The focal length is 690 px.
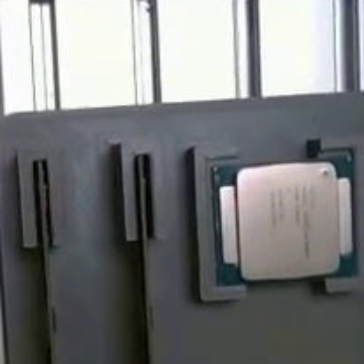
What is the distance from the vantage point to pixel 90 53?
0.893 ft

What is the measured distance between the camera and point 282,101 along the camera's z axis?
28.0 centimetres

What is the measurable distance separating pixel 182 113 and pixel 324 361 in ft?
0.367

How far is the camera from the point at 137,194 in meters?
0.246

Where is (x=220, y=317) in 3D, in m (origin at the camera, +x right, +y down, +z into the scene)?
(0.015, 0.053, 0.273)

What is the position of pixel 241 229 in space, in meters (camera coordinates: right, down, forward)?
(0.021, 0.018, 0.262)

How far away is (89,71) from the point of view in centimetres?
27.2

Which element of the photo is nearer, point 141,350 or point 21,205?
point 21,205

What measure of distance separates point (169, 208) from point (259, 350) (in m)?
0.066

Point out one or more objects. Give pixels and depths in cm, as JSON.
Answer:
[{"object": "processor chip", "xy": [286, 220], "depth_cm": 26.5}]

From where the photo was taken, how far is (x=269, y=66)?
0.287 meters

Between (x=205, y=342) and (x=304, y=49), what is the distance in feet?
0.395

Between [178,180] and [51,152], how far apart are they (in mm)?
53

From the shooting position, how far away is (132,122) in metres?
0.267

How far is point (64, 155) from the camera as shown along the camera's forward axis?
10.30 inches

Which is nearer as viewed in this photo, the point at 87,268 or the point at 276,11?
the point at 87,268

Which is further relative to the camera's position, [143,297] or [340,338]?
[340,338]

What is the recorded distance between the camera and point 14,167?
0.259 meters
